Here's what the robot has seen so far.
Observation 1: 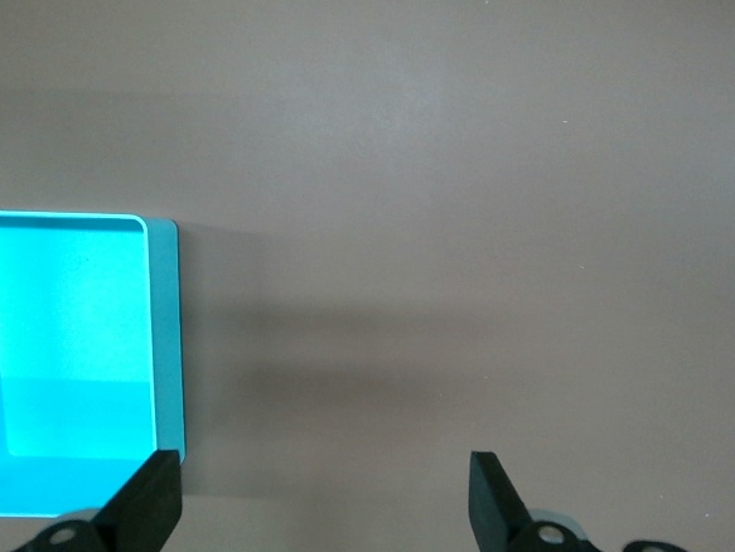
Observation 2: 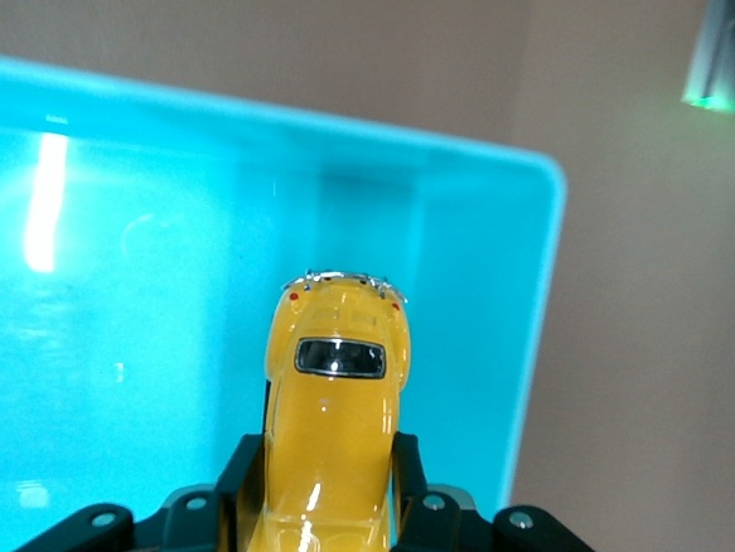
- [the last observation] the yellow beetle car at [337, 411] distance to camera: 13.9 cm
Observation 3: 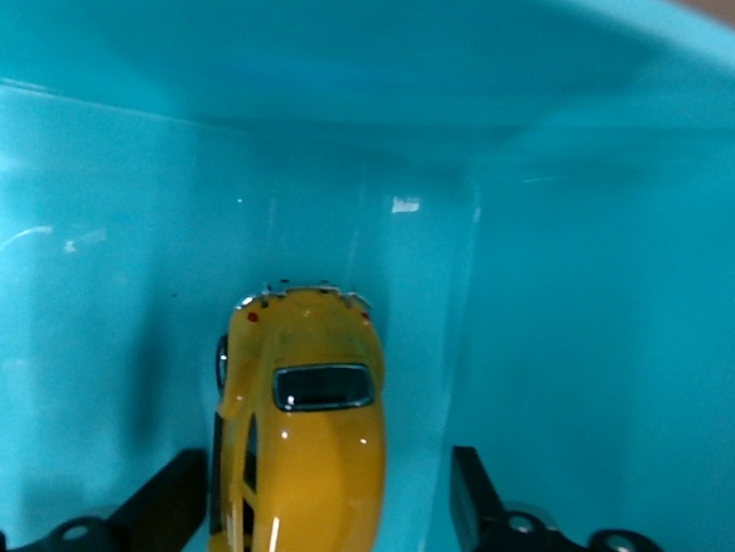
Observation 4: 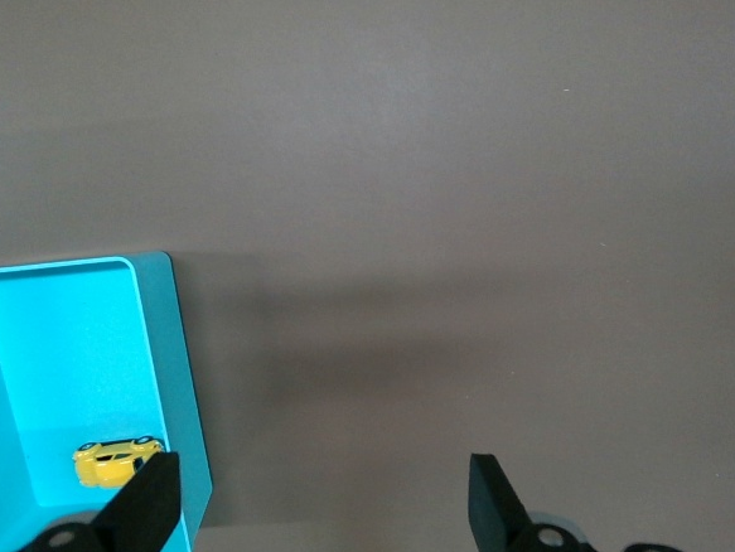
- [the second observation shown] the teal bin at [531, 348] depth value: 19.0 cm
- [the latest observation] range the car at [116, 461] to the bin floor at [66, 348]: 14.1 cm
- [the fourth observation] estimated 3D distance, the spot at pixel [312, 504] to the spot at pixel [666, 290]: 47.8 cm
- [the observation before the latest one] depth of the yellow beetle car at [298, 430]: 10.7 cm
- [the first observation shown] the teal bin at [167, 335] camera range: 52.1 cm
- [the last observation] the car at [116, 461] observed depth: 53.0 cm
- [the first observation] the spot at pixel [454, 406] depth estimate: 59.6 cm
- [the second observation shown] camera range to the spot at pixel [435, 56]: 26.0 cm
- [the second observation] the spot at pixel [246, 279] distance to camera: 24.3 cm
